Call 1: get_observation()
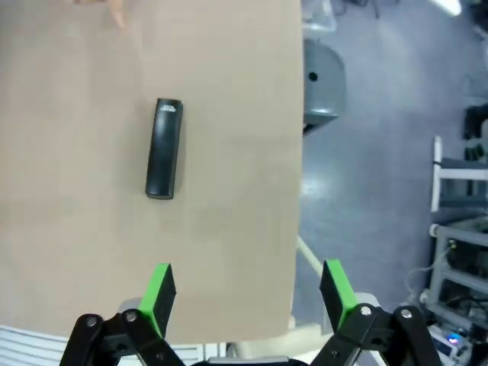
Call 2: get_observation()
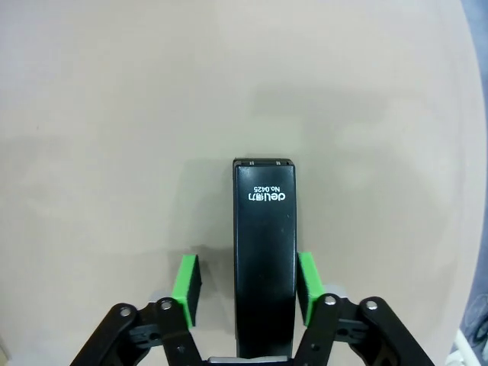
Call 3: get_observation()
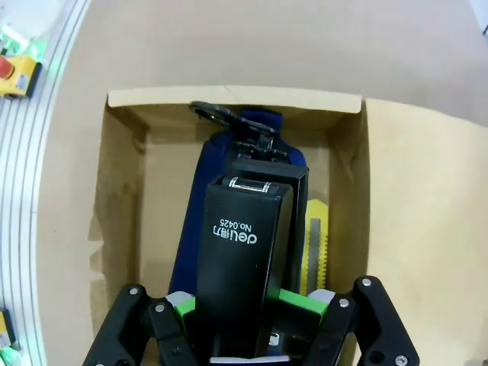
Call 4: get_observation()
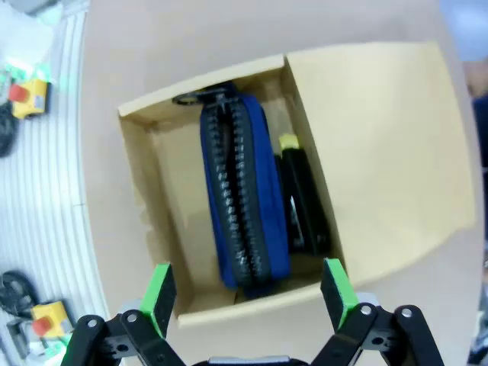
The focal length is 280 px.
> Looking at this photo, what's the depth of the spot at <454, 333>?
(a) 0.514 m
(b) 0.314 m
b
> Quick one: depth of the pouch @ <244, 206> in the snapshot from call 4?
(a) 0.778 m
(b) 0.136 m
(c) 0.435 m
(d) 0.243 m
d
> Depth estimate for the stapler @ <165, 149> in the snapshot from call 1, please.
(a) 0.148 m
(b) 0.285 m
b
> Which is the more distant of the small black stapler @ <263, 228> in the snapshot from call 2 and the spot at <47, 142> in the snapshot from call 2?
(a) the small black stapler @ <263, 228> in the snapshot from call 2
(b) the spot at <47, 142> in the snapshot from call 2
b
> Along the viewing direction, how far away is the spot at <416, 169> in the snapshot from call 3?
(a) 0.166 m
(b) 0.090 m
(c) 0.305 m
a
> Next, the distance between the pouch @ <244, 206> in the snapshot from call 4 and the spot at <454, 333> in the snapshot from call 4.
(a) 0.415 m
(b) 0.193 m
a
